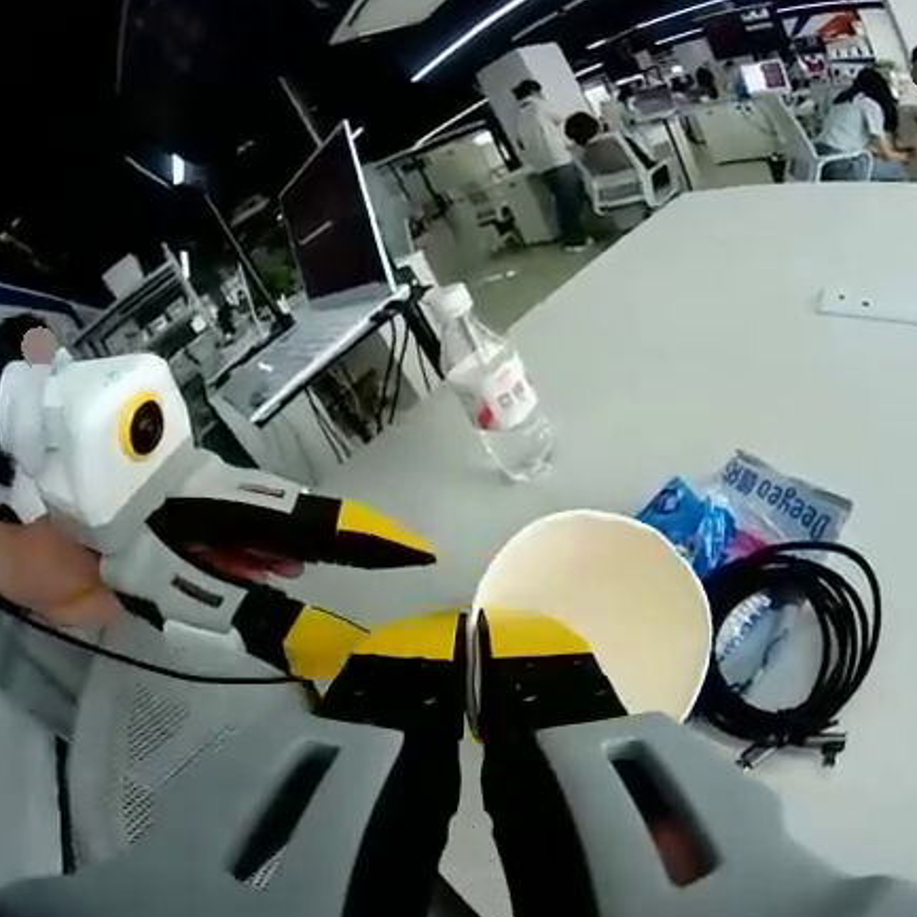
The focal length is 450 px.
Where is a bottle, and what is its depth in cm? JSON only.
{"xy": [483, 367], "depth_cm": 32.8}
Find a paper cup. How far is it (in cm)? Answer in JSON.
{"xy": [596, 570], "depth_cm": 11.8}
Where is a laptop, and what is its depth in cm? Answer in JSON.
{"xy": [342, 257], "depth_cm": 62.2}
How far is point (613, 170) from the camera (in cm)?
247.8
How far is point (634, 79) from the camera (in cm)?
263.4
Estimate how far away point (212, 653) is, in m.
0.13
